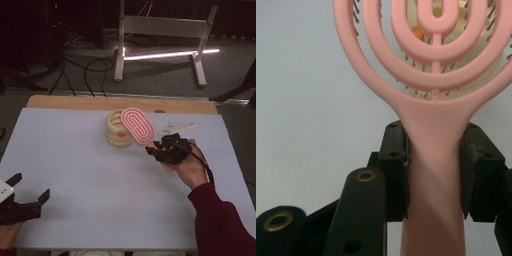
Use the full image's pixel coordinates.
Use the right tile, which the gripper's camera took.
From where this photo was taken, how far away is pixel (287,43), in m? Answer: Estimated at 0.325 m.
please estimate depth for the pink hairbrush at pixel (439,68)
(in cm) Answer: That's 7.0 cm.
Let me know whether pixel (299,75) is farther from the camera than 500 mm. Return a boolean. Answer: False
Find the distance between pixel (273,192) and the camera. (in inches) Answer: Roughly 8.7 in from the viewpoint.
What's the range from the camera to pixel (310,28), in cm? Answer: That's 33.9 cm.
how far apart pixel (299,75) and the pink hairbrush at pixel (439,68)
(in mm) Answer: It comes to 257 mm.
